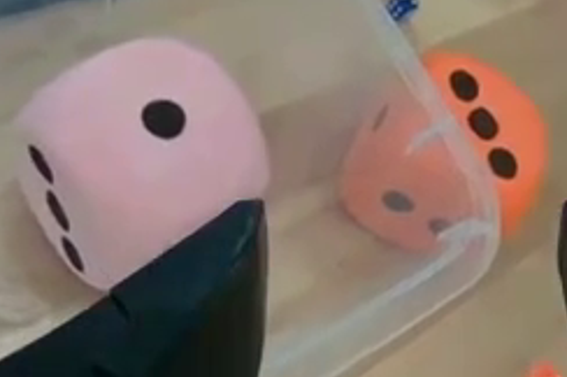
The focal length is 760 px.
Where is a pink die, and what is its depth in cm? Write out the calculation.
Location: (147, 150)
Edge pixels: (34, 212), (237, 89)
Span in the image = sqrt((237 - 34)^2 + (212 - 89)^2) = 237 px
Physical span: about 9.7 cm
Distance from the camera = focal length * physical span / span in the image = 760 * 9.7 / 237 = 31.1 cm
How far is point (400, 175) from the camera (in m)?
0.36
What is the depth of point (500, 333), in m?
0.41
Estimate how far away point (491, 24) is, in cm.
53.1
